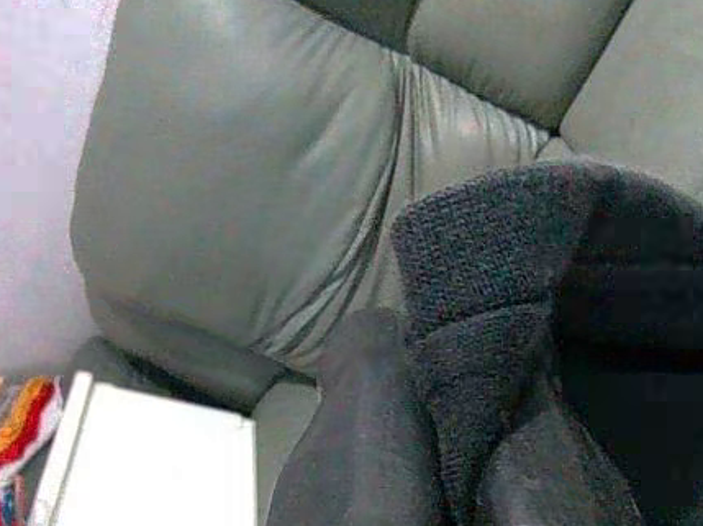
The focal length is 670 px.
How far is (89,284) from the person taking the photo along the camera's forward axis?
1046mm

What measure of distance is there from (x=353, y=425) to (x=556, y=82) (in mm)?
810

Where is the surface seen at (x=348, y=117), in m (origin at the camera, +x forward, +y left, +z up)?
(0.853, 0.003, 0.185)

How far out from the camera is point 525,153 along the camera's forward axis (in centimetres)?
82.8

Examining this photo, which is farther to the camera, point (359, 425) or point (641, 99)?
point (641, 99)

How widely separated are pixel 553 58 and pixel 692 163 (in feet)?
0.870

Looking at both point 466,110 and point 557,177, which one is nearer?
point 557,177

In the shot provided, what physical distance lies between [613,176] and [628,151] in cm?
65.9

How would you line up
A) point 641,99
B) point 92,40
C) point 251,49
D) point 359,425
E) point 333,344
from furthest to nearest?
point 92,40, point 251,49, point 641,99, point 333,344, point 359,425

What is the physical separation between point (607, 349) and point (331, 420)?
44 millimetres

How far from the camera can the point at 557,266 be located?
0.062 meters

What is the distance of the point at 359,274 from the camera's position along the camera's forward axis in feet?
2.906

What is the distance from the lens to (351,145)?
0.855 metres

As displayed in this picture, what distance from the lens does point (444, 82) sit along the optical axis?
86.8cm

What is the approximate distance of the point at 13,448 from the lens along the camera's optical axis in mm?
1180

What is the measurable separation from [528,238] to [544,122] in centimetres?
82.0

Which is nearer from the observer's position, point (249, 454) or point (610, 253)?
point (610, 253)

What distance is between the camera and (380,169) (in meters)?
0.859

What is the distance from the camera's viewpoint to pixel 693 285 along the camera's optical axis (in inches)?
3.20

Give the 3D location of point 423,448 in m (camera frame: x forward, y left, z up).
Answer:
(0.060, -0.007, -0.017)

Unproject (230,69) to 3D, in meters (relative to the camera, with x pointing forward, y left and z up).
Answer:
(0.837, 0.148, 0.238)

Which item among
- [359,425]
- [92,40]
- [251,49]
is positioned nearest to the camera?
[359,425]

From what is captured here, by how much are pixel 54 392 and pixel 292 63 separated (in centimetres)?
80.4
